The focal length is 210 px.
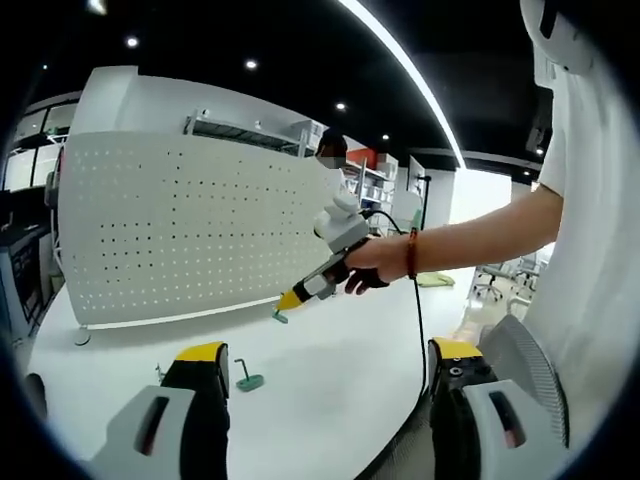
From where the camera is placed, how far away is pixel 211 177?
35.9 centimetres

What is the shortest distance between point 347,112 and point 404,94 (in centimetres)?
133.2

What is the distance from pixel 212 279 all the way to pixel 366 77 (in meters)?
3.304

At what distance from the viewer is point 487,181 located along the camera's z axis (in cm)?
424.7

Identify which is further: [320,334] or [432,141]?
[432,141]

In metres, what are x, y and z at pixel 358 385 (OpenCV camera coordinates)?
(0.053, 0.225, 0.281)

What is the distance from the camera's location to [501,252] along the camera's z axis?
0.216 metres

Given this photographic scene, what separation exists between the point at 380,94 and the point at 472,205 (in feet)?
12.440

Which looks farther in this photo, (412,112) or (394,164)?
(394,164)

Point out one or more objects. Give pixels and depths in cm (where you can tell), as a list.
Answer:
- white pegboard [190,235]: 35.4 cm
- green hook [279,316]
- white table [320,370]: 31.1 cm

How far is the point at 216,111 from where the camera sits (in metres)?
2.219

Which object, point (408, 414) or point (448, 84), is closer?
point (408, 414)

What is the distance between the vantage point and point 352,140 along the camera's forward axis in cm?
458.8

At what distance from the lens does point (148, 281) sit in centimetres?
29.9

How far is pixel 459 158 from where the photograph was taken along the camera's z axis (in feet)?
13.129

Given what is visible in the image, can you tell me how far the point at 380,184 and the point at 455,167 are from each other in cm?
242.1

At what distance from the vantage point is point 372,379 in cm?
29.6

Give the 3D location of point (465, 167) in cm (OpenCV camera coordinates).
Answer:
(382.1, -210.6, 456.9)
